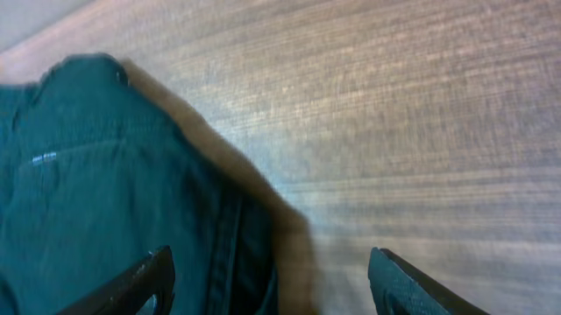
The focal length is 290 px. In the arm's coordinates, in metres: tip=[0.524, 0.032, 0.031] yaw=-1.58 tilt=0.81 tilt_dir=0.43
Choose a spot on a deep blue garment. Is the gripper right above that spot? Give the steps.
Deep blue garment: at (114, 192)
Going straight down, the gripper lands at: (314, 255)
Error right in the image ≈ -0.098 m
Error up in the image ≈ 0.031 m
Image right, in the arm's axes = (cos(yaw), sin(yaw)) = (cos(-1.58), sin(-1.58)) = (-0.009, -1.000)
Image up, in the arm's axes = (-sin(yaw), cos(yaw)) = (1.000, -0.009)
Move = error right × image right + error up × image up = -0.098 × (-0.009, -1.000) + 0.031 × (1.000, -0.009) = (0.032, 0.098) m
Target = tip + move = (0.524, 0.032) + (0.032, 0.098) = (0.556, 0.130) m
Length of the move = √(0.032² + 0.098²) = 0.103 m
Lined up (within 0.02 m)? 0.103 ≥ 0.02, so no
